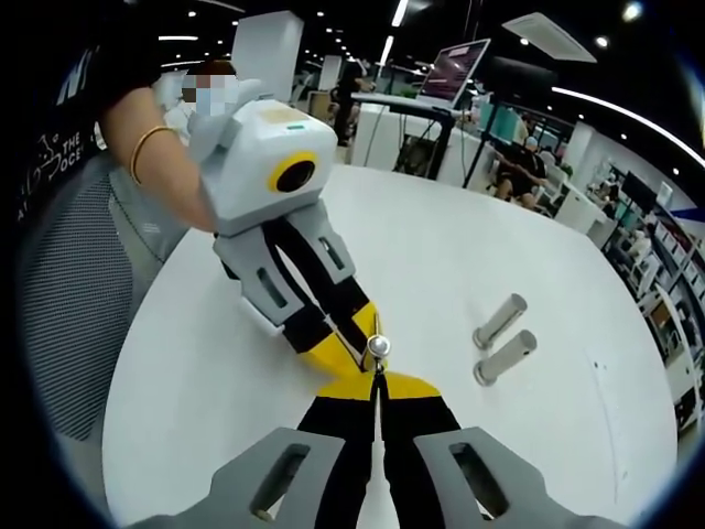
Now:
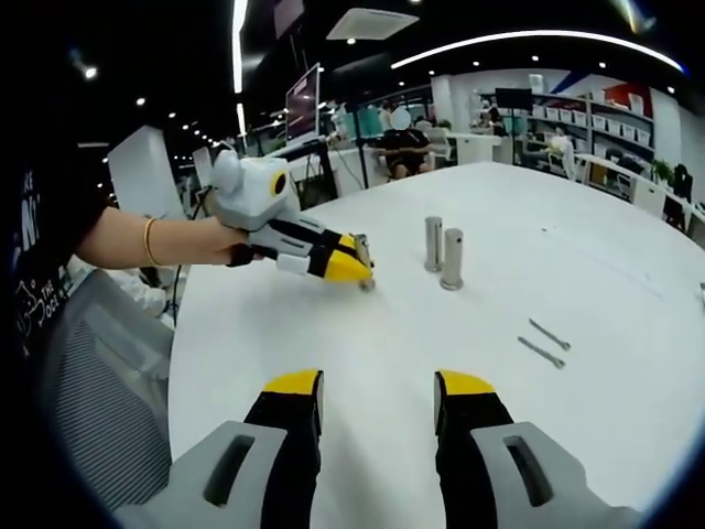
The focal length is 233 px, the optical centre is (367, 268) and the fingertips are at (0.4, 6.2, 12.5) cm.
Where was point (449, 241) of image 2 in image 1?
[517, 342]
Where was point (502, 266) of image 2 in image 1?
[540, 385]
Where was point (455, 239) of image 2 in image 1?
[524, 349]
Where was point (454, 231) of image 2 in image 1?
[529, 338]
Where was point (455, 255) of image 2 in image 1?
[511, 358]
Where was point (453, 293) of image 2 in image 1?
[479, 388]
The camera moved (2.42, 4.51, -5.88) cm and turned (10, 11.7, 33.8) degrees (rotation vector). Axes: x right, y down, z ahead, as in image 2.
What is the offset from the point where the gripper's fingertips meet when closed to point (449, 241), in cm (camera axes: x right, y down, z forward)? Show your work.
Match in image 1: (517, 342)
Lens distortion: significant, but it mostly cancels in the depth
Corrected for the turn = (517, 342) rotated by (-10, -11.7, -33.8) degrees = (488, 298)
Disparity in y = 298 − 241 = 57 px
Pixels from centre = 298 − 268 = 30 px
Depth = (focal length × move down − pixels from centre × move ahead) / disparity = (233 × 4.51 − 30 × (-5.88)) / 57 = (1050.83 − (-176.4)) / 57 = 1227.23 / 57 = 21.5 cm
Right of the camera ≈ 8.0 cm
Down from the camera ≈ -2.6 cm
Offset = (right, down, depth) − fingertips = (8.0, -2.6, 21.5) − (0.4, 6.2, 12.5) = (7.6, -8.8, 9.0) cm
Between the fingers? no
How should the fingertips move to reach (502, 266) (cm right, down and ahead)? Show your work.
Match in image 1: (540, 385)
Lens distortion: significant, but it mostly cancels in the depth
Corrected for the turn = (540, 385) rotated by (-10, -11.7, -33.8) degrees = (527, 318)
Disparity in y = 318 − 266 = 52 px
Pixels from centre = 318 − 268 = 50 px
Depth = (focal length × move down − pixels from centre × move ahead) / disparity = (233 × 4.51 − 50 × (-5.88)) / 52 = (1050.83 − (-294)) / 52 = 1344.83 / 52 = 25.9 cm
Right of the camera ≈ 17.1 cm
Down from the camera ≈ -0.3 cm
Offset = (right, down, depth) − fingertips = (17.1, -0.3, 25.9) − (0.4, 6.2, 12.5) = (16.7, -6.5, 13.4) cm
Between the fingers? no
